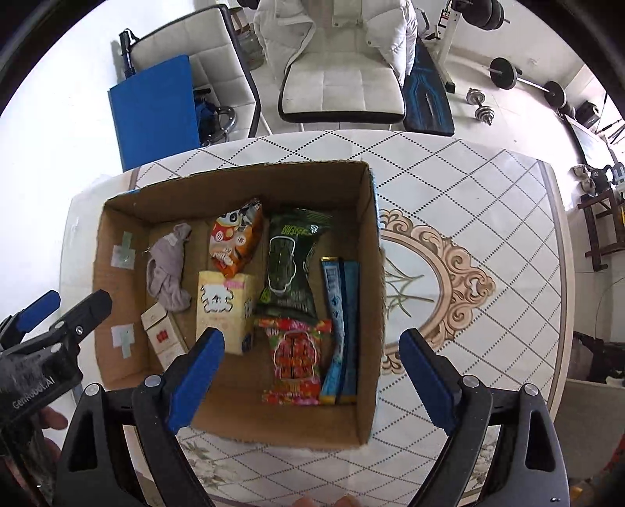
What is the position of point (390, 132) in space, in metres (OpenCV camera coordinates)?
(0.121, -0.200, 0.311)

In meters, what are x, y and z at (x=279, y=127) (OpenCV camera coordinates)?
(-0.158, -0.698, 1.077)

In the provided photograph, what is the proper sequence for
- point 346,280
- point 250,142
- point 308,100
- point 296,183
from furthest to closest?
point 308,100 > point 250,142 > point 346,280 > point 296,183

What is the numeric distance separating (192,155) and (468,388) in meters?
0.447

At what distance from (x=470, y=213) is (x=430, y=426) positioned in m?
0.314

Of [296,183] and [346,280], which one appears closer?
[296,183]

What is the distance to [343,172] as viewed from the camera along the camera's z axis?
0.675 ft

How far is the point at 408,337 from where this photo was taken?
0.335 ft

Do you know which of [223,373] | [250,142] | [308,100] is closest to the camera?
[223,373]

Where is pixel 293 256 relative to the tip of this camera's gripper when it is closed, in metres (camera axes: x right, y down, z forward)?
(-0.019, -0.044, 0.114)

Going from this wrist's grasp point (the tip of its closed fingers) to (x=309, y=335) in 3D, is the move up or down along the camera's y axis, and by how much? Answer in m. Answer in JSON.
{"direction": "down", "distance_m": 0.042}

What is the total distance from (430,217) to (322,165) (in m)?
0.180

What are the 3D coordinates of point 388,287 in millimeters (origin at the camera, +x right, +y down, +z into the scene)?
(96, 29, 287)

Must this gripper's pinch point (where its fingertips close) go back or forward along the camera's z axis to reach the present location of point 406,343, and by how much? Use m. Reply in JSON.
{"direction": "back", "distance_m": 0.026}

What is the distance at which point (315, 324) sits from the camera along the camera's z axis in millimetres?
252

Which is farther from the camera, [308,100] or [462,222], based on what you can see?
[308,100]

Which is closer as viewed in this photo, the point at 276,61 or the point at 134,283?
the point at 134,283

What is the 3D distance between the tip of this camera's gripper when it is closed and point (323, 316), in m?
0.146

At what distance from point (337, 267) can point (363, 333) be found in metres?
0.080

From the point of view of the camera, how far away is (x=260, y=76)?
1.171m

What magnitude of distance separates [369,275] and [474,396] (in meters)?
0.166

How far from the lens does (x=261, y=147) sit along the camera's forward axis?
33.0cm

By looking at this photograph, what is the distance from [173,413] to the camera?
61mm

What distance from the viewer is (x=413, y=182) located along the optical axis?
0.299 metres

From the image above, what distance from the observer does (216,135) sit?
2.234 ft

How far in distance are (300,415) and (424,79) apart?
4.978ft

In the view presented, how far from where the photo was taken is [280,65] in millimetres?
739
